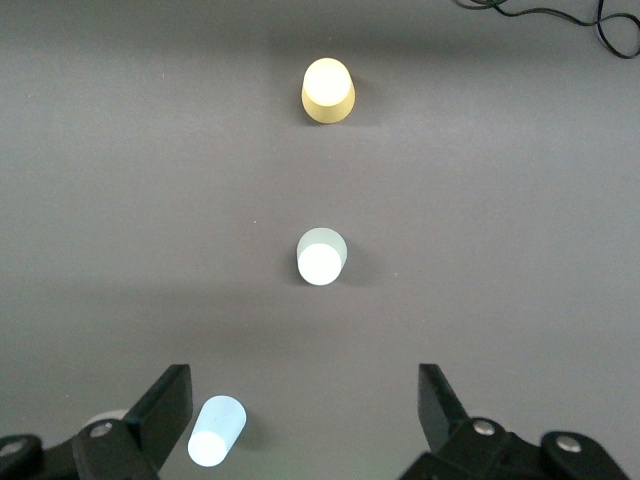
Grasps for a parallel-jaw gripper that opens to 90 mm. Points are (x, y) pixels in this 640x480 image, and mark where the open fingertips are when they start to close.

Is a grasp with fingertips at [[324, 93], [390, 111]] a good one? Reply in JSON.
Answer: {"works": false, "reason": "finger_hits_object"}

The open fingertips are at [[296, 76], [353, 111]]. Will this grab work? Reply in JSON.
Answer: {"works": true}

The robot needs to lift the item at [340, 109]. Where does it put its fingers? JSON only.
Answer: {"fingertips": [[297, 96], [358, 91]]}

